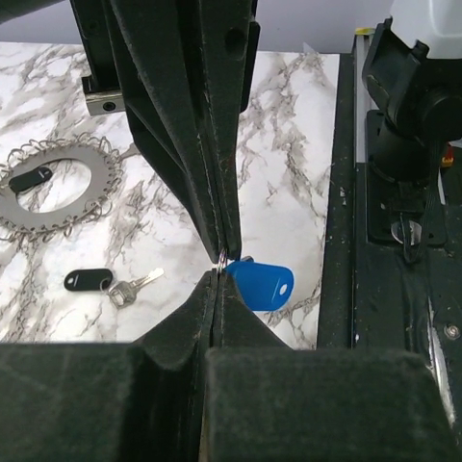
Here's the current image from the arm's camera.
**Question:** Would the black tag near x=80, y=279 need a longer hook than the blue key near x=264, y=284 to pull it in to the camera?
**Answer:** yes

**Question:** If I put my fingers on the left side of the black tag near x=80, y=279, from the camera's view, are they between the black tag near x=80, y=279 and the blue key near x=264, y=284?
**Answer:** no

**Question:** If the column index for the black tag near x=80, y=279 were accidentally copied from the blue key near x=264, y=284, would it be too large or too small, with columns numbered left to right?
**Answer:** too large

**Question:** If a second camera were placed far out along the first camera's view direction, facing back at it, which object would it see as more distant, the blue key near x=264, y=284 or the black tag near x=80, y=279?
**Answer:** the blue key

